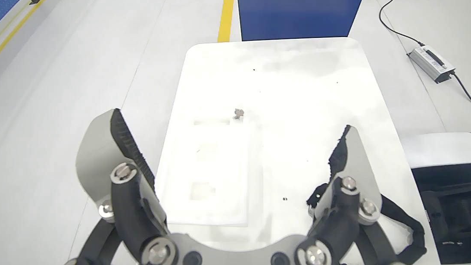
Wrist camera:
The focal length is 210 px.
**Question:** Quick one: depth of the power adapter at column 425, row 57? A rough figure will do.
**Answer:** around 130 cm

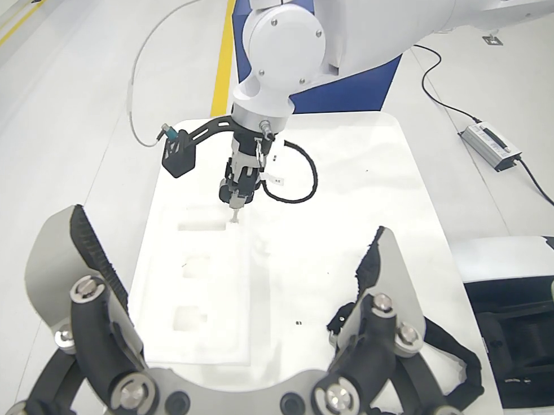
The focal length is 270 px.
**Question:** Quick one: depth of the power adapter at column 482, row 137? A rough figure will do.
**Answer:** around 130 cm

